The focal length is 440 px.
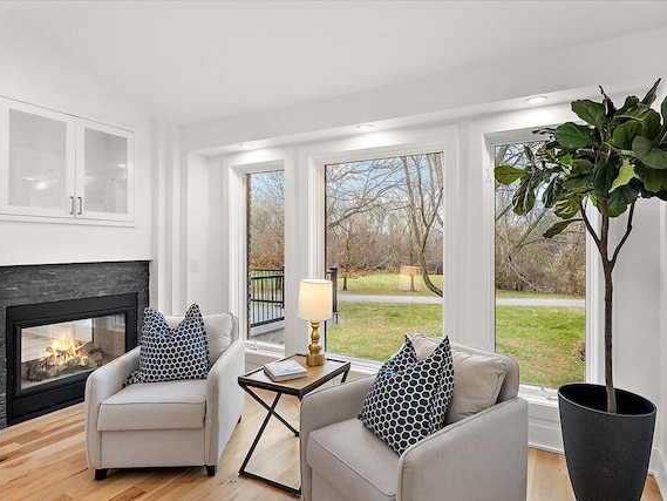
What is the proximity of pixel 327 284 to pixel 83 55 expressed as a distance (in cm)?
257

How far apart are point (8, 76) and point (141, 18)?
1010mm

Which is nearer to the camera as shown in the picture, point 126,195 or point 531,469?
point 531,469

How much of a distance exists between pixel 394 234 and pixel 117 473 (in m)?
2.29

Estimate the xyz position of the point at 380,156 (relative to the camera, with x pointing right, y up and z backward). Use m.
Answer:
(0.36, 0.72, -3.38)

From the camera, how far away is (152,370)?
8.66ft

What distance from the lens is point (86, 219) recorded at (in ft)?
11.3

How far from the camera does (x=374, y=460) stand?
5.48 ft

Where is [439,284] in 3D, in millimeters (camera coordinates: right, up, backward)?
(761, -244, -3148)

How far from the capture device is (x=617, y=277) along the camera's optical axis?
7.95 feet

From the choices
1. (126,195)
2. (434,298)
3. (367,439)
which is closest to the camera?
(367,439)

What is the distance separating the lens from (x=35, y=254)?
317 cm

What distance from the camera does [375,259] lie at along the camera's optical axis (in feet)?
11.3

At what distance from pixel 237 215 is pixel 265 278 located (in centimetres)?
66

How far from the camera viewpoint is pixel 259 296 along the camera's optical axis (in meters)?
4.13

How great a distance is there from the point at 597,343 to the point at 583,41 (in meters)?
1.70

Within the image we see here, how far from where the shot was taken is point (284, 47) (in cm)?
286

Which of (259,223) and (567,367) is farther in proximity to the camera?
(259,223)

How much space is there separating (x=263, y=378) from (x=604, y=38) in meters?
2.58

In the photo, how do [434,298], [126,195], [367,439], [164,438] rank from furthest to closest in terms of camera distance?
[126,195], [434,298], [164,438], [367,439]

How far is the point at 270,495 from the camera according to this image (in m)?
2.22

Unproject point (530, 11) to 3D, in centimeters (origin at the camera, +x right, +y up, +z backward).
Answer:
(102, 123, -224)

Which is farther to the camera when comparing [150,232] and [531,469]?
[150,232]
